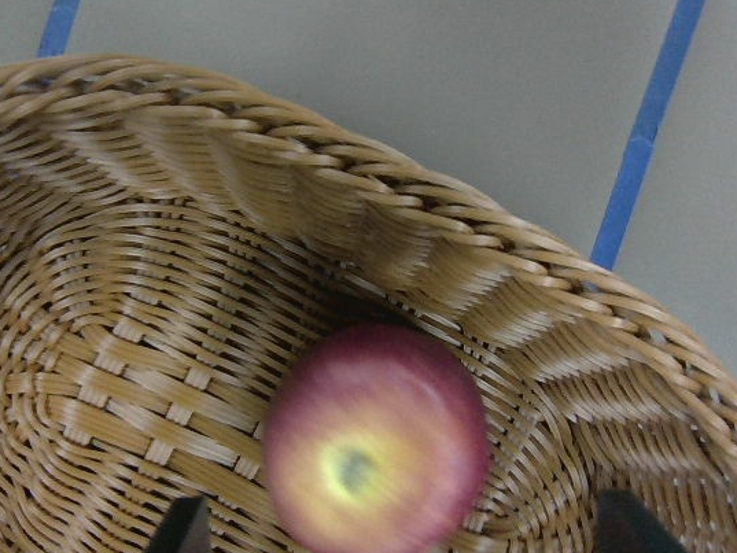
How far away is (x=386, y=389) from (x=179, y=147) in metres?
0.102

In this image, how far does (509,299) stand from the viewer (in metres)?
0.207

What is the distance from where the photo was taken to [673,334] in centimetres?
18.6

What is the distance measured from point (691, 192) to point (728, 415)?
0.103 metres

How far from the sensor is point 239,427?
9.74 inches

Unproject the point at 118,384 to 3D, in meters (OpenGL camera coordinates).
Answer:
(-0.098, -0.043, -0.248)

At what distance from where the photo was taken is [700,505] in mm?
207

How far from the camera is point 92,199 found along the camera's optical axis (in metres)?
0.237

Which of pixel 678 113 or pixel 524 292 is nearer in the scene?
pixel 524 292

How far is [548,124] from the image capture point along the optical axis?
0.839 ft

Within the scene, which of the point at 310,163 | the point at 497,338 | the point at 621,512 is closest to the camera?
the point at 621,512

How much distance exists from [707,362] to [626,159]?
9.9cm

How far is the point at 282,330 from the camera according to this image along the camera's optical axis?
9.69 inches

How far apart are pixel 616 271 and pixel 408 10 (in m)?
0.133

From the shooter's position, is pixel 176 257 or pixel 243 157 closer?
pixel 243 157

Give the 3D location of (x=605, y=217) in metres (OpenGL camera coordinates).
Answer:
(0.094, 0.024, -0.257)

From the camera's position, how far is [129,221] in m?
0.243

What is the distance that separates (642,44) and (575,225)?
0.248 ft

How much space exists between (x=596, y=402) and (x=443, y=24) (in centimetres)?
15.5

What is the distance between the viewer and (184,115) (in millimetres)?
184

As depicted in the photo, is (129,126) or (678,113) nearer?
(129,126)

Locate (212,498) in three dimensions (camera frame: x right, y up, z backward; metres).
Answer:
(-0.061, -0.086, -0.246)

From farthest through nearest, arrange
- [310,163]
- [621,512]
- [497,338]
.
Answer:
[497,338], [310,163], [621,512]
